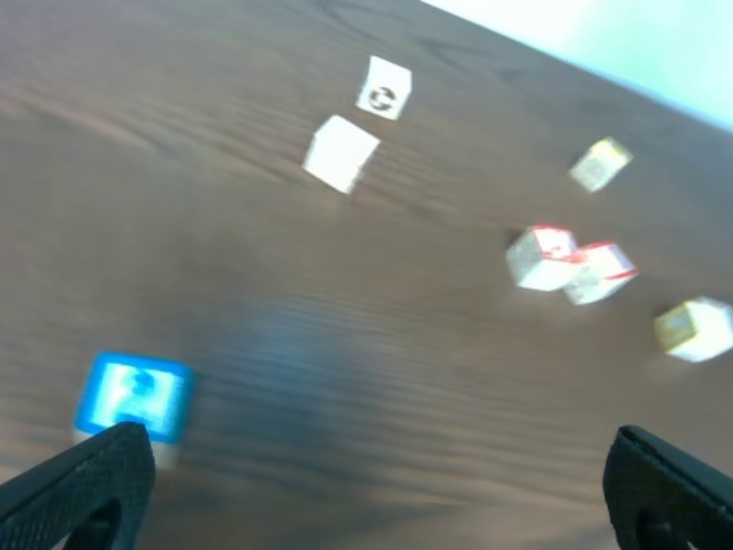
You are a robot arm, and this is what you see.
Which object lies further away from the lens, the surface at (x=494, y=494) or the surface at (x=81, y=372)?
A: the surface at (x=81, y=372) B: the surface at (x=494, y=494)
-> B: the surface at (x=494, y=494)
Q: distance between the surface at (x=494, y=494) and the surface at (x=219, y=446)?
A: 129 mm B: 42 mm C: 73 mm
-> A: 129 mm
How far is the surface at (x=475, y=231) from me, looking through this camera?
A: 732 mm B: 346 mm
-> B: 346 mm
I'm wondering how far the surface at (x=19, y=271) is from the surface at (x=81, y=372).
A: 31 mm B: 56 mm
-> B: 56 mm
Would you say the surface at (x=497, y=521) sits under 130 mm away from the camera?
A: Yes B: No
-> B: No
